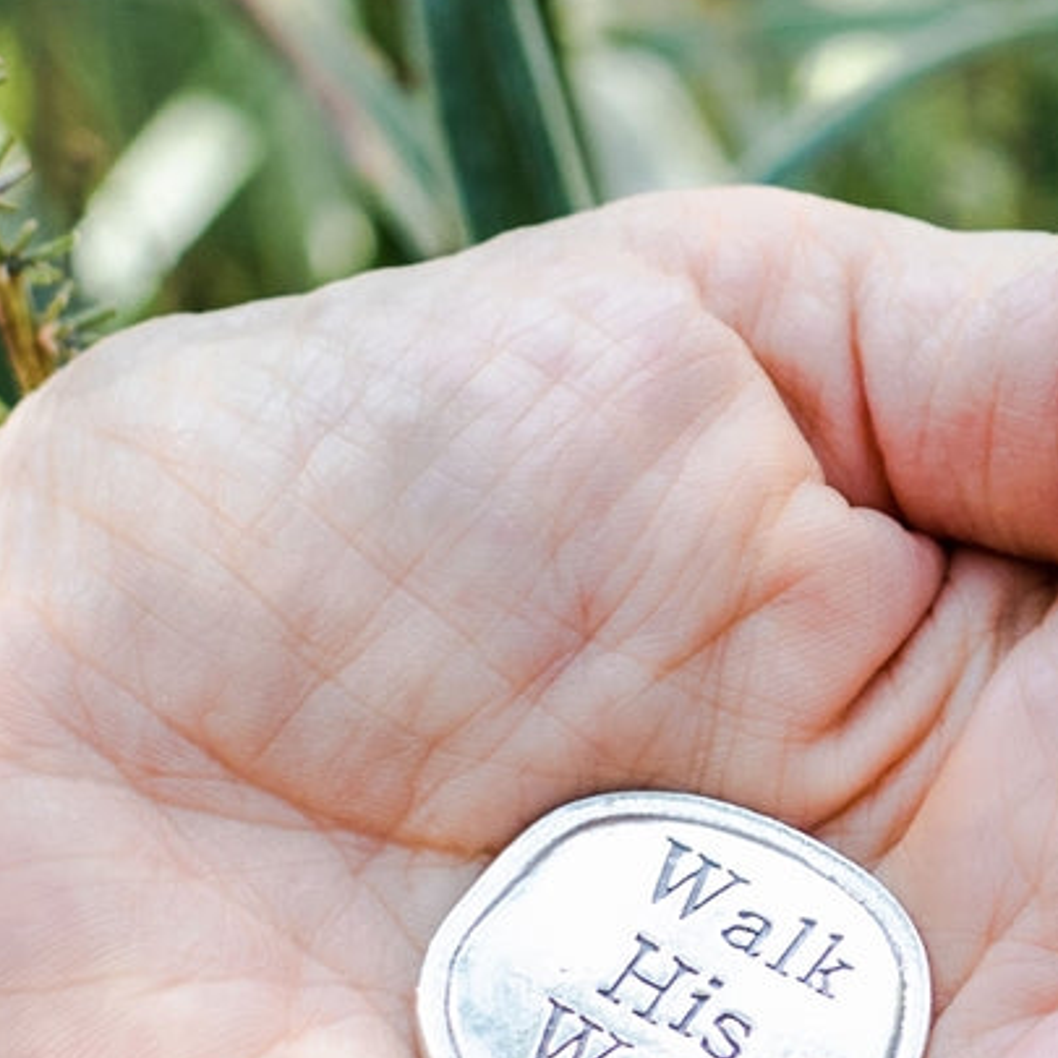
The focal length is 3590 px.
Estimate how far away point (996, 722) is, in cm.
22.8
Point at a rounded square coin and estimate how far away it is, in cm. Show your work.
Pixel: (675, 1014)
Edge pixels: (419, 1007), (926, 1020)
Size in the image = √((926 - 419)² + (1020 - 1007)²) = 507 px
Physical size ≈ 3.1 cm
Depth = focal length · physical size / size in the image = 3590 · 3.1 / 507 = 22.0 cm
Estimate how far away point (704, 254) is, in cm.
22.8
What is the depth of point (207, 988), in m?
0.21
